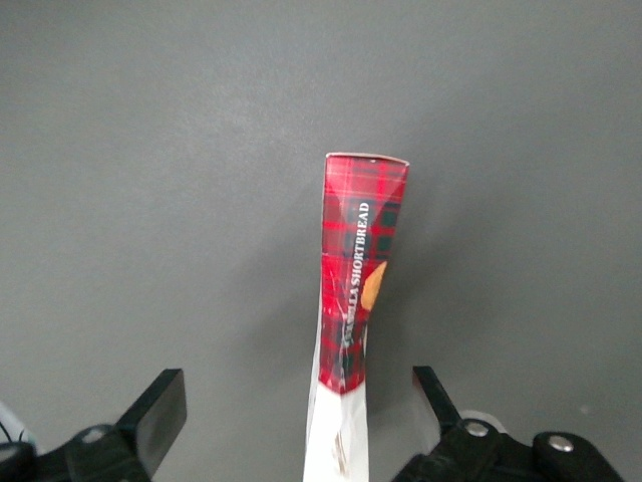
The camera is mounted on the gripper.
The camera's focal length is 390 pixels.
Q: closer to camera: point (329, 390) or point (264, 35)?
(a) point (264, 35)
(b) point (329, 390)
A: b
Q: In this picture, how far from the camera is point (470, 136)?
(a) 17.7 centimetres
(b) 6.7 centimetres
(c) 10.9 centimetres
(d) 28.8 centimetres
A: d
Q: So how far away from us is point (75, 71) in this picture?
(a) 57.8 centimetres
(b) 27.7 centimetres
A: b
Q: How far are point (500, 118) and point (545, 42) from each other?
(a) 3.5 centimetres
(b) 6.0 centimetres
(c) 2.0 centimetres
A: b
Q: Could you tell me how far apart point (470, 136) and point (264, 35) really are?
(a) 3.9 centimetres
(b) 16.7 centimetres
(c) 8.0 centimetres
(d) 1.9 centimetres
A: b
